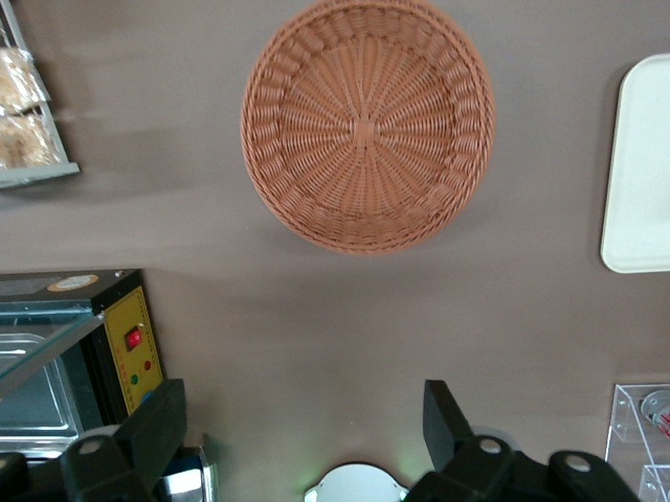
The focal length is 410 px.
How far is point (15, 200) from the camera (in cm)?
58.6
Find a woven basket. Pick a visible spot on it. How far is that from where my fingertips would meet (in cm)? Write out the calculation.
Where the fingertips would meet: at (307, 386), depth ≈ 16.3 cm
Woven basket: at (369, 115), depth ≈ 50.0 cm
Ahead = object depth - fingertip depth = 50.0 - 16.3 = 33.7 cm
Right of the fingertips ≈ 5.0 cm
Down from the fingertips ≈ -22.6 cm
Total distance = √(ahead² + right² + down²) = √(33.7² + 5.0² + (-22.6)²) = 40.9 cm
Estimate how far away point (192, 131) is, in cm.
53.6
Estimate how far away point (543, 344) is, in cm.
59.0
